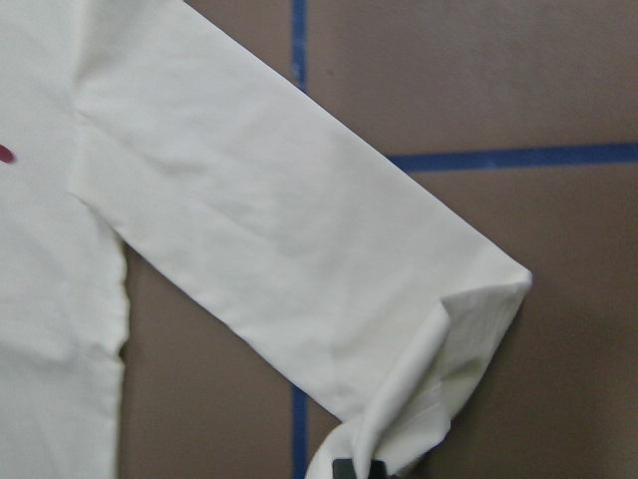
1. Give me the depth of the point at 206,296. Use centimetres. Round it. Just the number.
32
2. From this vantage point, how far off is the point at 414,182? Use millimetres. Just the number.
280
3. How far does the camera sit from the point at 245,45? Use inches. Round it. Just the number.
13
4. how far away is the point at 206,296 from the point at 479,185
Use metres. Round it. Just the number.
0.19
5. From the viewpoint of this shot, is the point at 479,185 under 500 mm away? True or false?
true
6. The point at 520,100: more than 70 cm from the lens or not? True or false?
false
